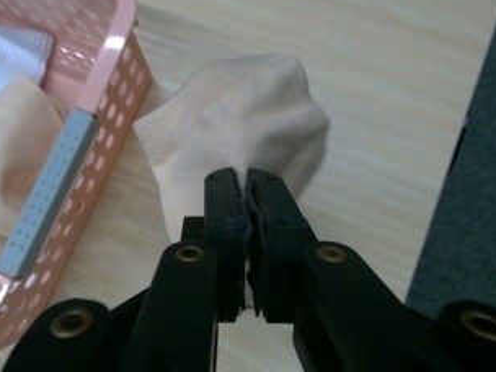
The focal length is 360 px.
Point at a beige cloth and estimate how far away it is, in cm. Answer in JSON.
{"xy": [242, 121], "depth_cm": 12.7}
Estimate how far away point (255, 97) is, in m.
0.127
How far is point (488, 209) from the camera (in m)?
0.847
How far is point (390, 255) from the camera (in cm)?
21.7
